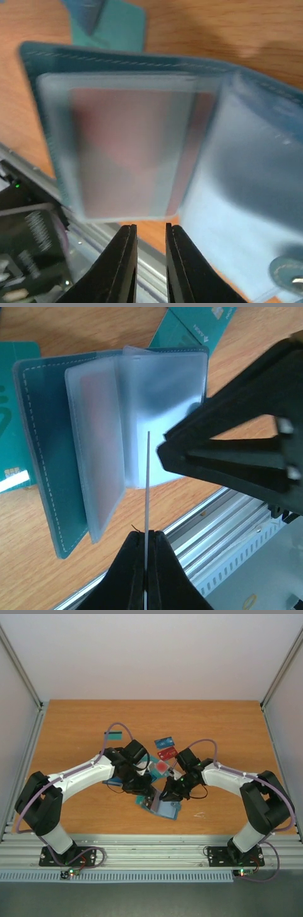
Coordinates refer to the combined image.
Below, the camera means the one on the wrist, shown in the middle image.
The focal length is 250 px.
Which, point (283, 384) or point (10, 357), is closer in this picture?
point (283, 384)

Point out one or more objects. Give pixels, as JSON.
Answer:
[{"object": "thin card", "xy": [147, 483]}]

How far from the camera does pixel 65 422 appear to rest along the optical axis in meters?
0.113

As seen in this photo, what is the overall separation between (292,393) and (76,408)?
82 millimetres

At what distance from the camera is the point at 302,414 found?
8.4 cm

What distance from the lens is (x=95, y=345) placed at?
149 mm

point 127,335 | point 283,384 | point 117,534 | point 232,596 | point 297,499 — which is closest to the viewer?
point 283,384

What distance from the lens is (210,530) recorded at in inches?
11.77

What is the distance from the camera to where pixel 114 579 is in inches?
2.37

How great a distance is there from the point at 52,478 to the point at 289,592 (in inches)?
25.94

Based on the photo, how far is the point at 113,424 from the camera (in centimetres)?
15.0

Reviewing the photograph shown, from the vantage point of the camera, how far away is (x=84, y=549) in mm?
204

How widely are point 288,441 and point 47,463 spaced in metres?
0.102

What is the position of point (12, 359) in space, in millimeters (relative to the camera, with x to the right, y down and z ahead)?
(-74, -52, 128)

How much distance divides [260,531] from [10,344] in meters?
0.363

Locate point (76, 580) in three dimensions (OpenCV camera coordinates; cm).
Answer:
(-6.5, 10.7, 21.3)

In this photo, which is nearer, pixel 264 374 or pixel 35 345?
pixel 264 374

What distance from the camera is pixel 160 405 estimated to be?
16.6 cm
